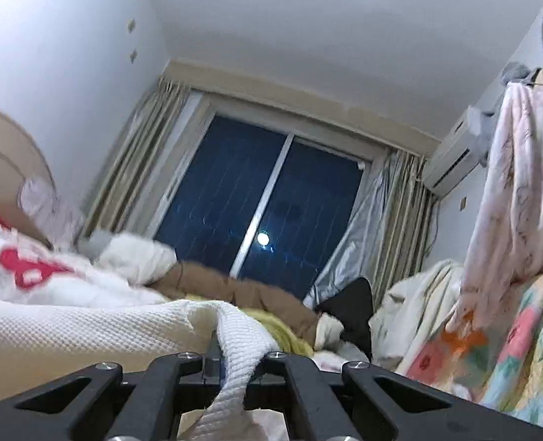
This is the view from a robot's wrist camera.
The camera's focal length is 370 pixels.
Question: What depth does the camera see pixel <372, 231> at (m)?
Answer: 2.780m

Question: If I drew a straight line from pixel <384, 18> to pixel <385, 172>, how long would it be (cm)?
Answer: 125.7cm

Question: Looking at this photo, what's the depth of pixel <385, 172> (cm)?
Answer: 292.0cm

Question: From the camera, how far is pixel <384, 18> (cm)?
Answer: 206.7cm

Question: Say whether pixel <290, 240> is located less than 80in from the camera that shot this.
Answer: no

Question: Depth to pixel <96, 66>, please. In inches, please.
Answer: 83.4in

